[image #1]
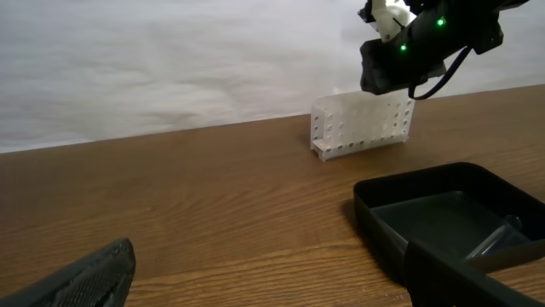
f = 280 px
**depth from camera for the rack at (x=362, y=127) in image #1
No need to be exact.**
0.48 m

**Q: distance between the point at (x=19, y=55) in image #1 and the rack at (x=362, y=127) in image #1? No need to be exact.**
0.64 m

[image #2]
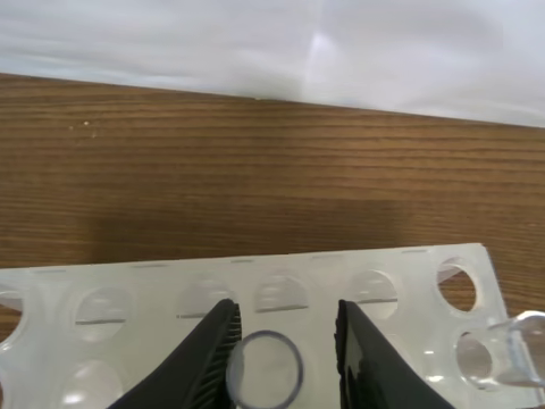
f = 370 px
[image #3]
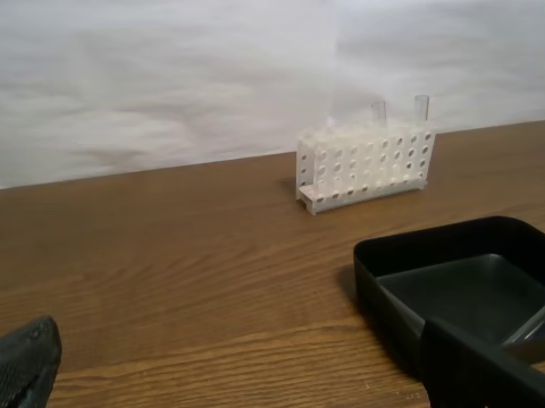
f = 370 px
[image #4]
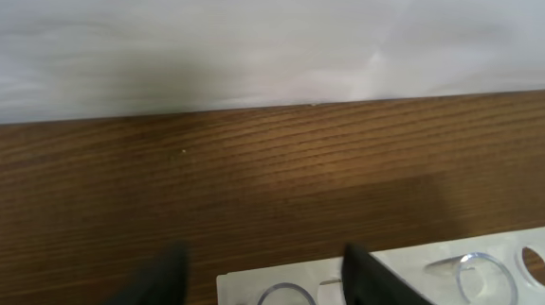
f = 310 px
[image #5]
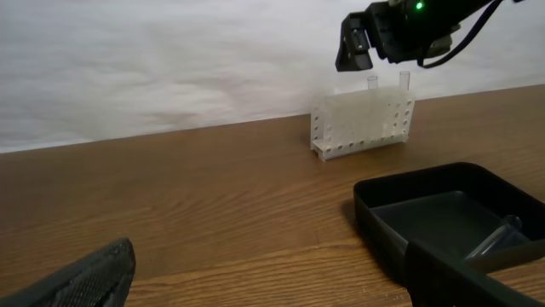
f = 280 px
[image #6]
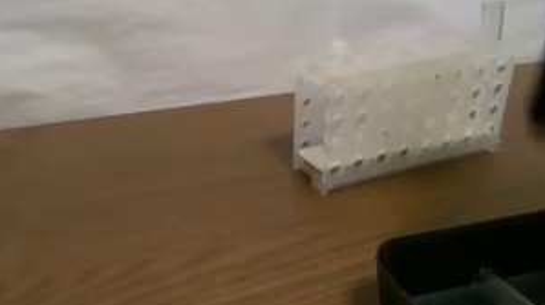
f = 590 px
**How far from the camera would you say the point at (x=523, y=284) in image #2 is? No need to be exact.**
0.23 m

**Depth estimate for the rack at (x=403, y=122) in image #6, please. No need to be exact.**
0.51 m

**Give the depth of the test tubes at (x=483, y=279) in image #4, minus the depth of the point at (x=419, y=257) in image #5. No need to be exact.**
0.13 m

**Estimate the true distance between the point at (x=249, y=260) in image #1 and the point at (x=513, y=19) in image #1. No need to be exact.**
0.80 m

